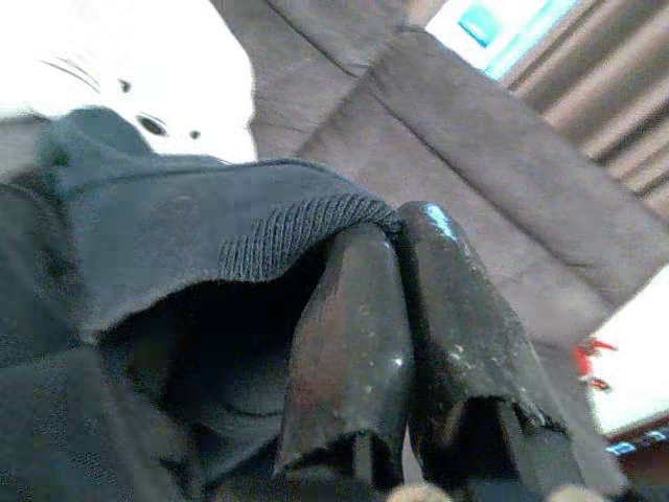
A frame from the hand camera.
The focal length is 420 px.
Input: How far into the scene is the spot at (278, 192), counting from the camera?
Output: About 3.2 in
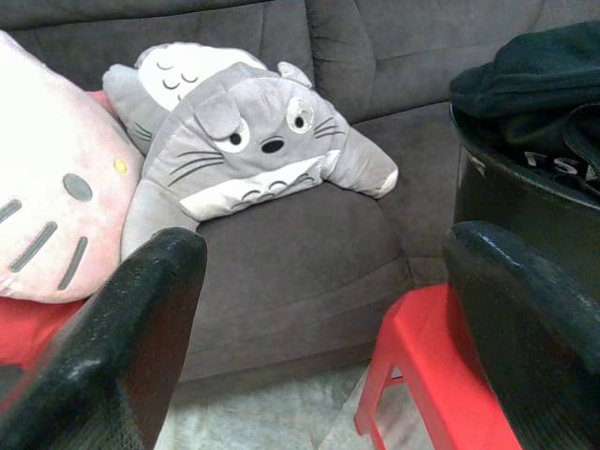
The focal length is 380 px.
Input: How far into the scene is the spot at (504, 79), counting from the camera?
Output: About 9.1 in
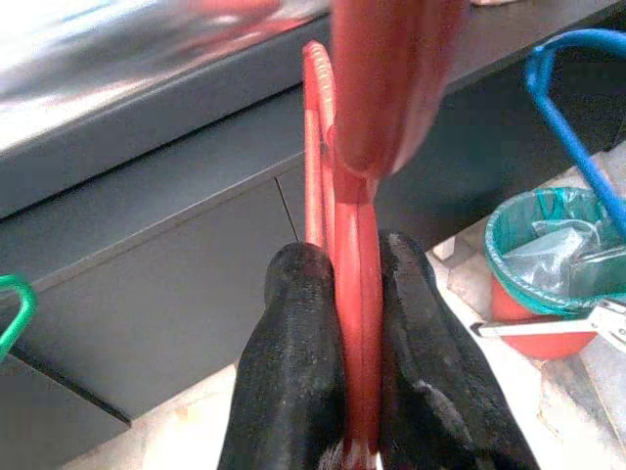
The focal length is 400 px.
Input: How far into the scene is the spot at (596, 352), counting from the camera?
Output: About 30.0 in
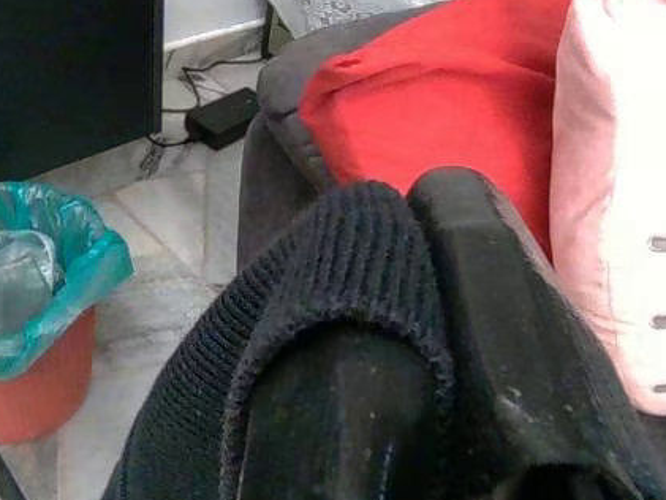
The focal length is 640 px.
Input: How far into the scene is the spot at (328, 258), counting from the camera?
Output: About 2.6 in
